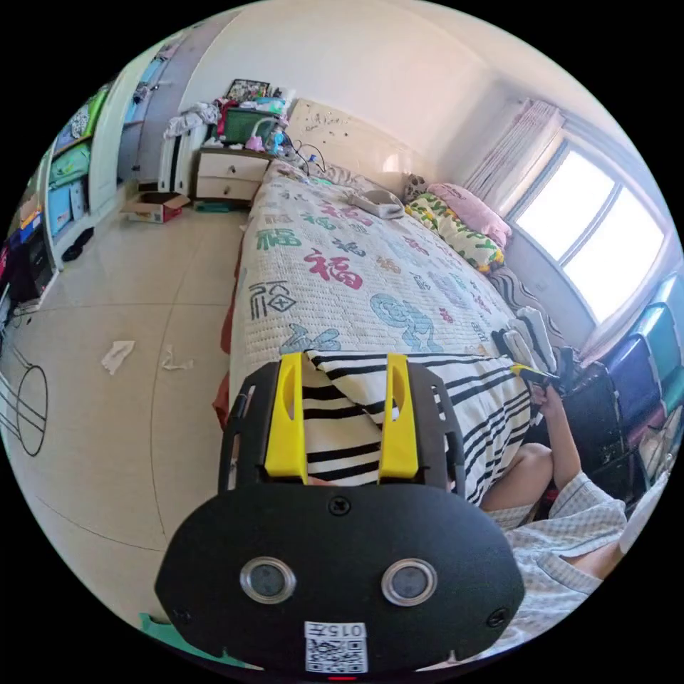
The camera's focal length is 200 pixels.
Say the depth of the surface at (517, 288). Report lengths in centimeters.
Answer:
111.8 centimeters
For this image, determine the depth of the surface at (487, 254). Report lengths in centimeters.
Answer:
112.2 centimeters
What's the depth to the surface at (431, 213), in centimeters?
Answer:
132.6 centimeters
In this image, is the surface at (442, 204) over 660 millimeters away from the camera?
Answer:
yes
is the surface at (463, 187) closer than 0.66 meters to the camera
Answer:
no
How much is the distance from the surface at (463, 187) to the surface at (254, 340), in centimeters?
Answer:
260.8 centimeters
